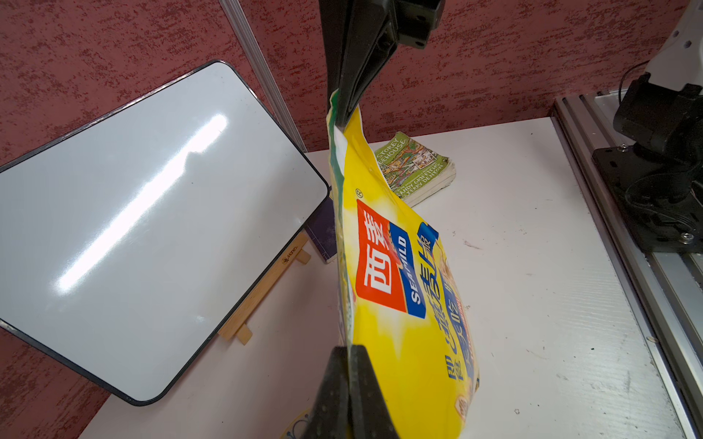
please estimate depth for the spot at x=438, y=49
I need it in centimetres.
57.4 cm.
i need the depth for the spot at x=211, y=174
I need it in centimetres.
39.1 cm.
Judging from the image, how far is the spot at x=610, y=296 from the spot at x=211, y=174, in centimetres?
55.0 cm.
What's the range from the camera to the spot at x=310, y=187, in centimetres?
49.1 cm.
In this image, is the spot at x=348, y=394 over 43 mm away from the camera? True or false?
True.
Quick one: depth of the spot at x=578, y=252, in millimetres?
327 mm.
